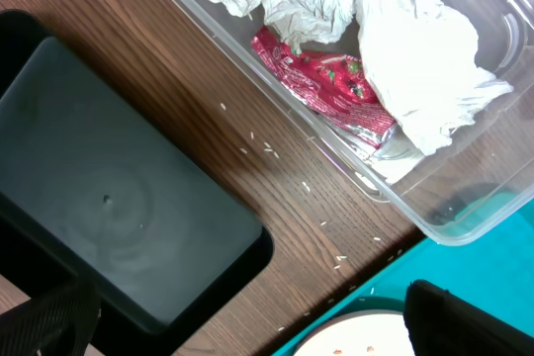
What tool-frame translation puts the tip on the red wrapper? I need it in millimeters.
right: 51, up: 37, forward: 173
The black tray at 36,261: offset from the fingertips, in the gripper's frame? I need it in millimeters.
left: 204, down: 130, forward: 164
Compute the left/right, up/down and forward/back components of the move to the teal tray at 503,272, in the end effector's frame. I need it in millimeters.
right: 230, down: 133, forward: 153
